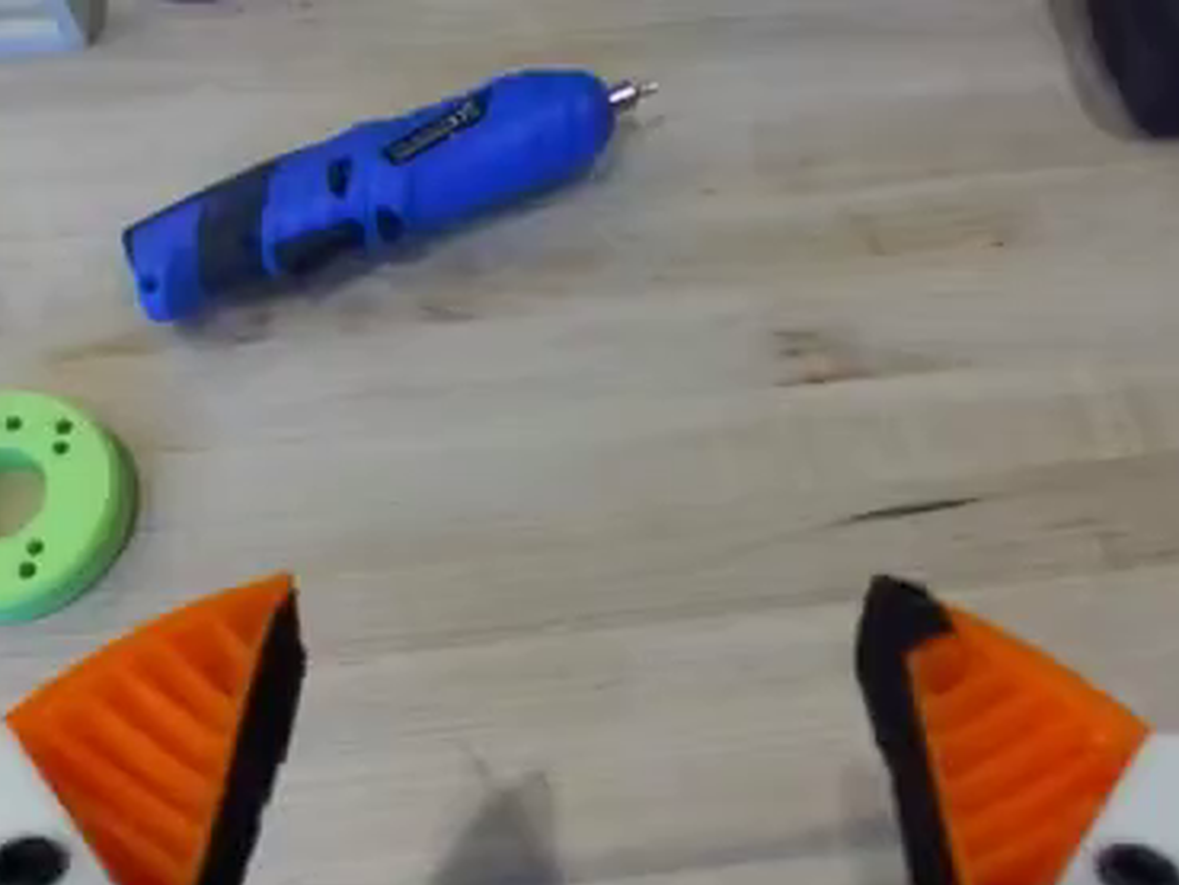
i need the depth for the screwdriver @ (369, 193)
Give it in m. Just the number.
0.453
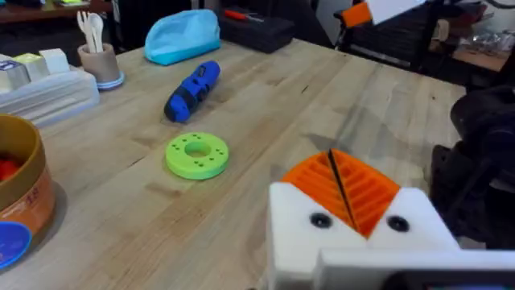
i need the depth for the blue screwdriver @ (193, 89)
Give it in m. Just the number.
0.525
